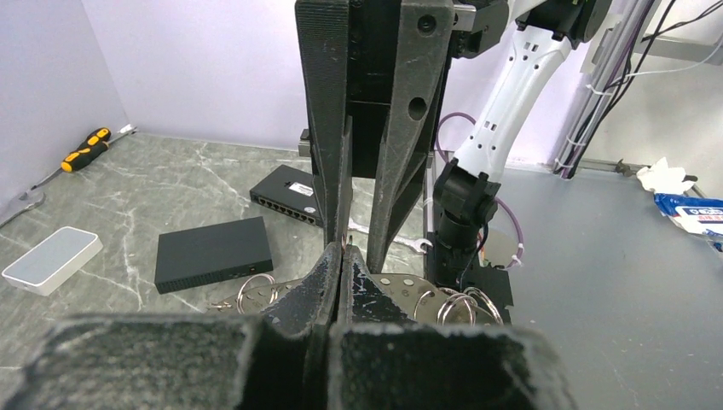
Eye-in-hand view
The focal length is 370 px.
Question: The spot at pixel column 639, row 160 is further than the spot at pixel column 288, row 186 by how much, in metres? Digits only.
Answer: 0.146

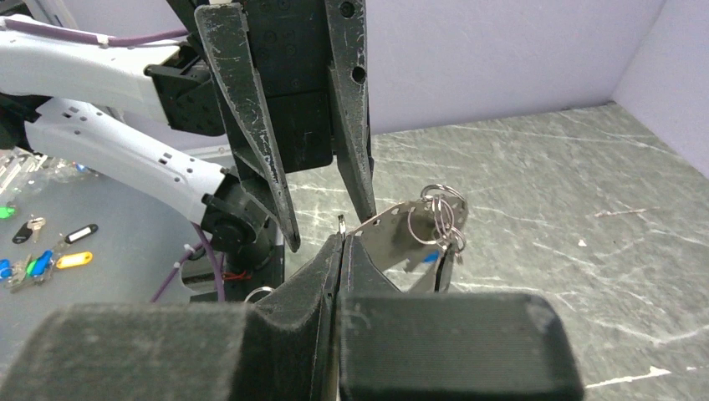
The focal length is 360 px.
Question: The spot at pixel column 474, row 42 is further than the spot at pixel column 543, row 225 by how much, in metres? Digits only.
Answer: 0.107

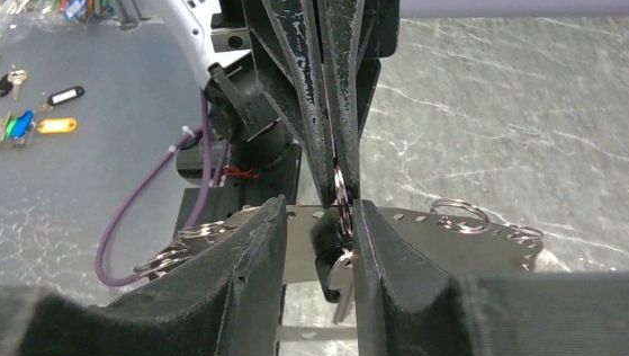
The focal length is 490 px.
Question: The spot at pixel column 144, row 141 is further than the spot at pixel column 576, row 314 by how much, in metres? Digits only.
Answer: 0.586

